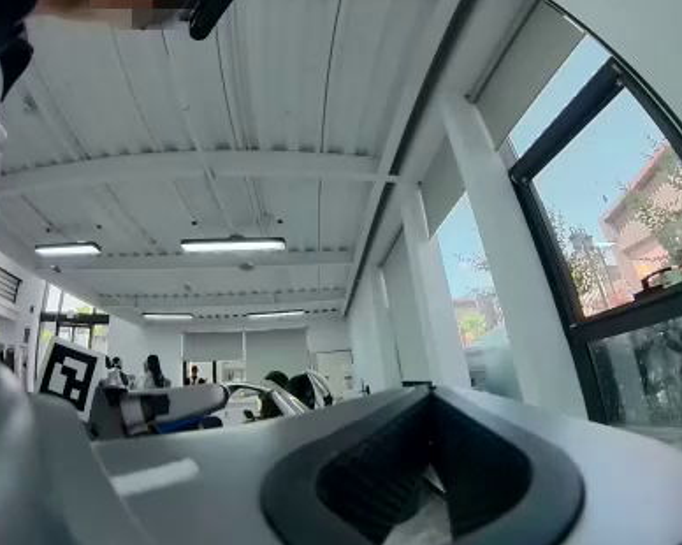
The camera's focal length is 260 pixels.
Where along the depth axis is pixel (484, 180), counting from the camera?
1.05 m.
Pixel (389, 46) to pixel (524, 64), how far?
0.87 m.
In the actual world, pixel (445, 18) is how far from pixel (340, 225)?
2.52 m.
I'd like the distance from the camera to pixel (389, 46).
1.34 m.
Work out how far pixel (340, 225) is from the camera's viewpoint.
3.34 m.
